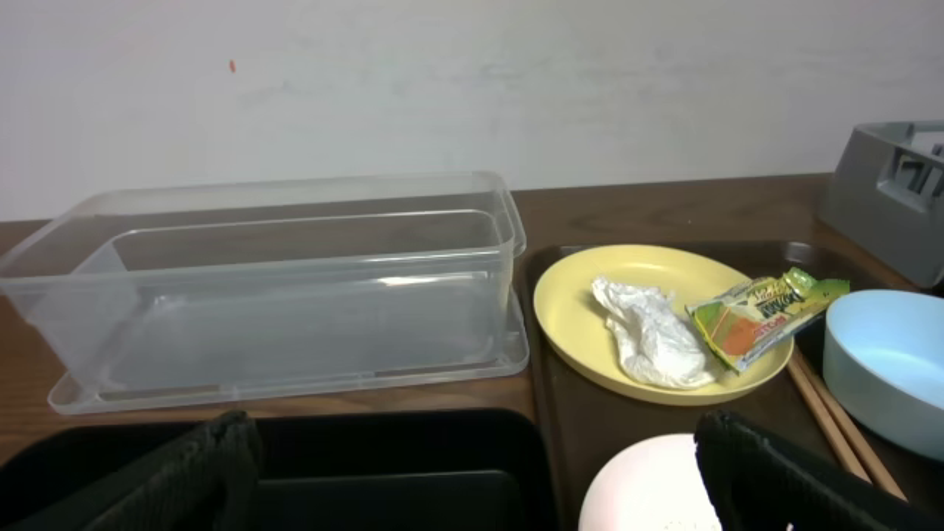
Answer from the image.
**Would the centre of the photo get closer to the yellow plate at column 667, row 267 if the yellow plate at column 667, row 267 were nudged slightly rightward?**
no

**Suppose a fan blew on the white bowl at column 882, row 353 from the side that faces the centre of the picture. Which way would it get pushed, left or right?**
right

